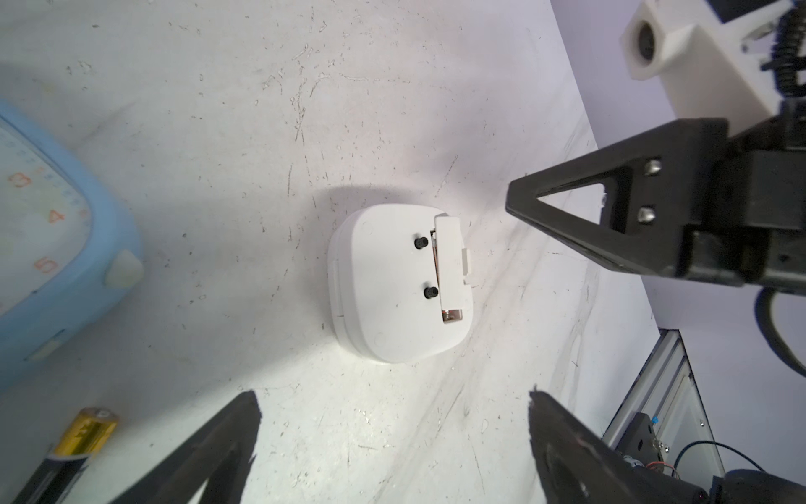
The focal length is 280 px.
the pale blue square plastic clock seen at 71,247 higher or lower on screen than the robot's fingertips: higher
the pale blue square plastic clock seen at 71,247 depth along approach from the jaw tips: 2.7 cm
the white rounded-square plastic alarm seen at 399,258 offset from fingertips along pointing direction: 8.7 cm
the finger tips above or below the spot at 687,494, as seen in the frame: above
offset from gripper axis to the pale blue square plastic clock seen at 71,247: 11.5 cm left, 4.3 cm up
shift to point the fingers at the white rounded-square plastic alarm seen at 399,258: 0.1 cm right, 0.7 cm up
